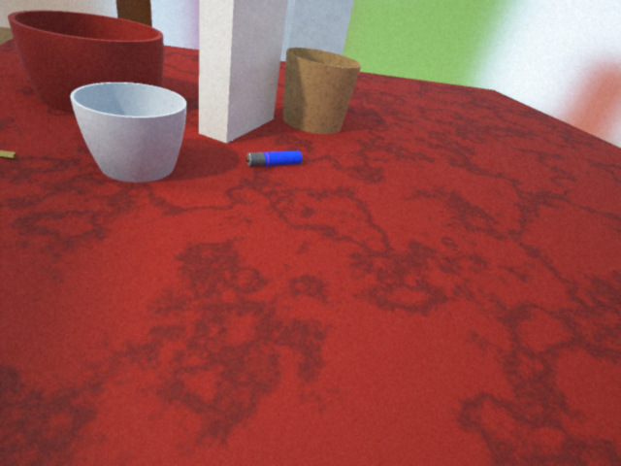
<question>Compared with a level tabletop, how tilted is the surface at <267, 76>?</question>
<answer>around 90°</answer>
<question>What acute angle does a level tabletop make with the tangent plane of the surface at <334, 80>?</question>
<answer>around 86°</answer>
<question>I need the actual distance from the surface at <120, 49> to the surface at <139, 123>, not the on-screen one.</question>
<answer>around 5 inches</answer>
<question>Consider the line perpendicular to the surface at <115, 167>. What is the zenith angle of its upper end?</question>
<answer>around 74°</answer>
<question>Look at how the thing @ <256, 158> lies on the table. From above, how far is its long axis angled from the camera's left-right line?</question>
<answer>around 28°</answer>
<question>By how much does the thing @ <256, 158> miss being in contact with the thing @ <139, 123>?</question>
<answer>around 2 inches</answer>
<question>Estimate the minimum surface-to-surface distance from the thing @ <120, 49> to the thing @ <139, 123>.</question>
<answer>around 2 inches</answer>
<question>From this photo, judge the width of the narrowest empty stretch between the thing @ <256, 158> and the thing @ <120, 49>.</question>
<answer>around 5 inches</answer>
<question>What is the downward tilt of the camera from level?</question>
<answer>around 35°</answer>
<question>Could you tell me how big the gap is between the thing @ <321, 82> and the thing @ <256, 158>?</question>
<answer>around 3 inches</answer>
